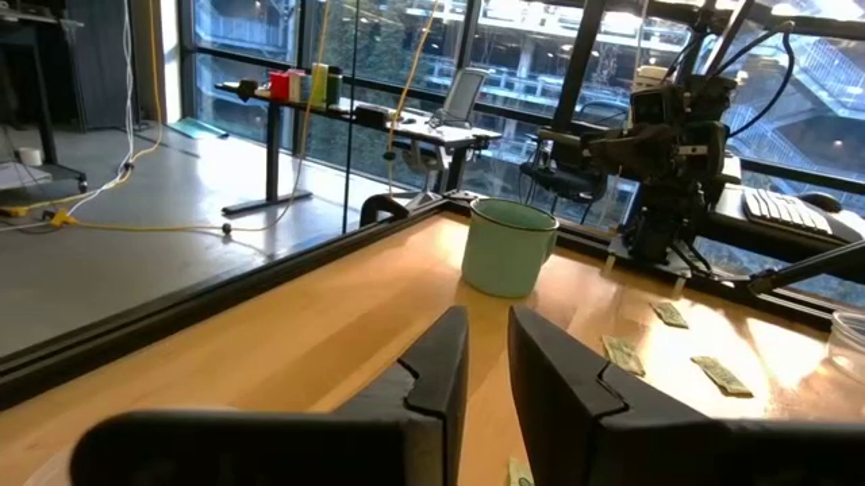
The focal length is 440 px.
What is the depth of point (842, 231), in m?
0.88
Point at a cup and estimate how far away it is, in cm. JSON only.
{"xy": [511, 230], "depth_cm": 50.1}
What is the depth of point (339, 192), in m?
3.62
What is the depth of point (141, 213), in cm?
263.1
